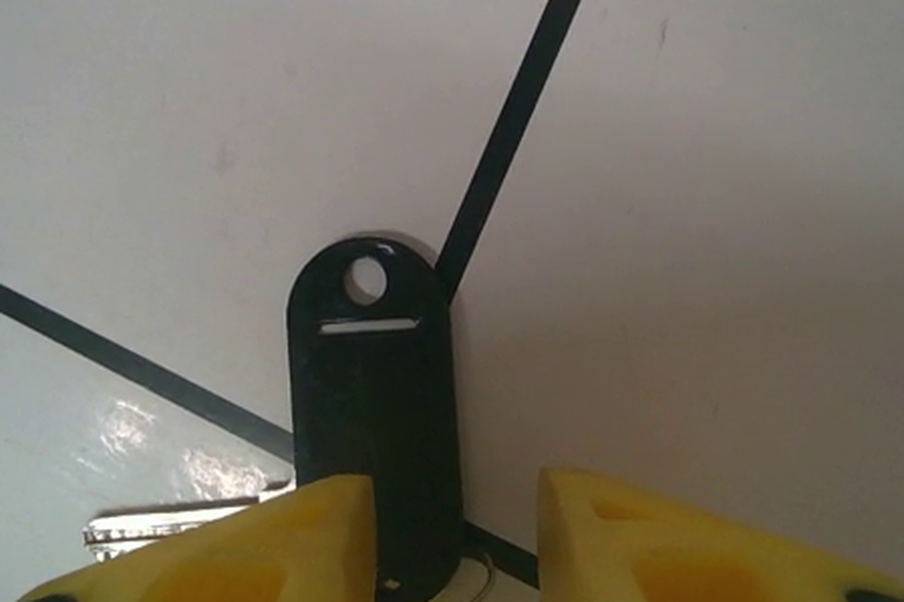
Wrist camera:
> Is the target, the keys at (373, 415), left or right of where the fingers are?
left
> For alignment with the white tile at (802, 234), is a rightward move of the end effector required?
yes
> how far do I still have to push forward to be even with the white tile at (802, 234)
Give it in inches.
0.7 in
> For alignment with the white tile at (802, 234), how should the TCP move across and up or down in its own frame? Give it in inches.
right 1.7 in, up 1.1 in
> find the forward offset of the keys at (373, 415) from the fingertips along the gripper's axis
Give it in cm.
1.4 cm
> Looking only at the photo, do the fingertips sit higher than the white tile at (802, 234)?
no
